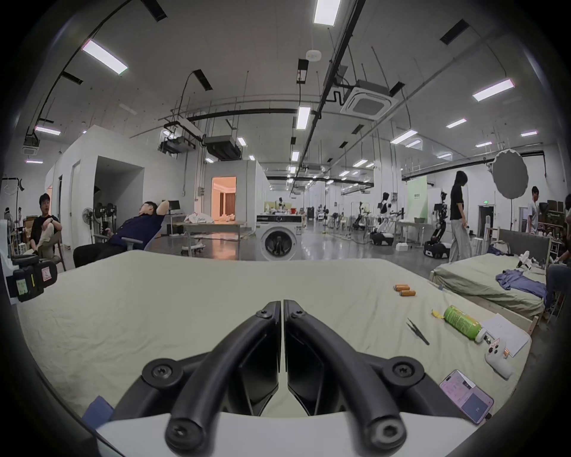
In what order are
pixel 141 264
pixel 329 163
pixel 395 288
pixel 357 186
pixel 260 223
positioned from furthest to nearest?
1. pixel 329 163
2. pixel 357 186
3. pixel 260 223
4. pixel 141 264
5. pixel 395 288

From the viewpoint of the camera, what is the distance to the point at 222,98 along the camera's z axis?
486.5cm

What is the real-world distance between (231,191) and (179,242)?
11.754 feet

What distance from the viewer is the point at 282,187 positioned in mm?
8199

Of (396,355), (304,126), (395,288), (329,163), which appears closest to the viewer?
(396,355)

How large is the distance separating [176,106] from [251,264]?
25.009 ft

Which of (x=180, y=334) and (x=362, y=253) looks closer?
(x=180, y=334)

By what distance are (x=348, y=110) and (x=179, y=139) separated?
5603 millimetres

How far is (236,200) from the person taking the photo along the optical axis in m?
6.974

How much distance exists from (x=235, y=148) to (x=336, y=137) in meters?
5.426

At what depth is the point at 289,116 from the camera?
663.2cm

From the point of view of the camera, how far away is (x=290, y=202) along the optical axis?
810.3 centimetres

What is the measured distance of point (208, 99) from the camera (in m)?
4.809

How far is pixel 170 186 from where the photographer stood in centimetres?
551.1

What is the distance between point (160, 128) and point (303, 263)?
849.0cm

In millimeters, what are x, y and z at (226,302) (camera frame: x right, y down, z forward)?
(-214, 263, 548)

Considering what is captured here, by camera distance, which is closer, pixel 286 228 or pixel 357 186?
pixel 286 228

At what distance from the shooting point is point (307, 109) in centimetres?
346.8

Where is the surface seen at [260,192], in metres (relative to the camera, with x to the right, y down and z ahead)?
(-1.178, -1.700, 7.777)

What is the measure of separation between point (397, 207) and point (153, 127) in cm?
1150.2

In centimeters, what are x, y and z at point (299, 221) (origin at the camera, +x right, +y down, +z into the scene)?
(17.1, -9.4, 216.1)

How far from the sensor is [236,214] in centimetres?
703.8

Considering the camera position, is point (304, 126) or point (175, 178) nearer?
point (304, 126)
